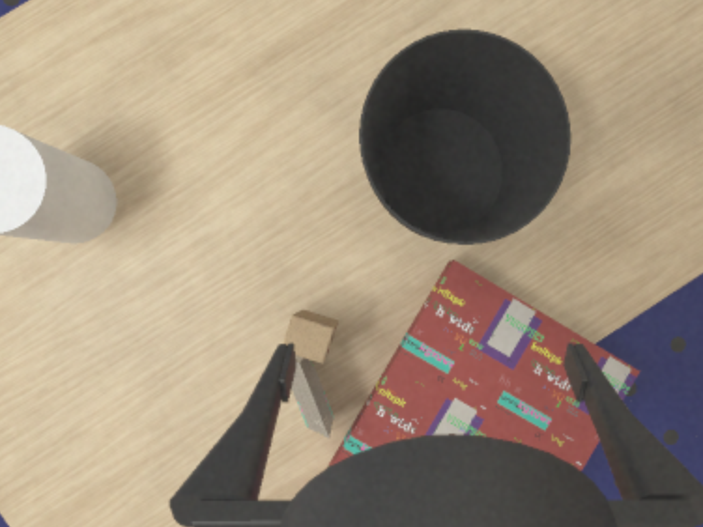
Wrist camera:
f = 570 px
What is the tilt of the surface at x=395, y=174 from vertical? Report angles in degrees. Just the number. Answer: 90
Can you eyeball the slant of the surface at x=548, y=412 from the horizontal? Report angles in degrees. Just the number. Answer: 0
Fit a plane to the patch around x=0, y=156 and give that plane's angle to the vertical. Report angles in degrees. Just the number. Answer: 90
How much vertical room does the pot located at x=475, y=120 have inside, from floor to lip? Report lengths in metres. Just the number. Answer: 0.088
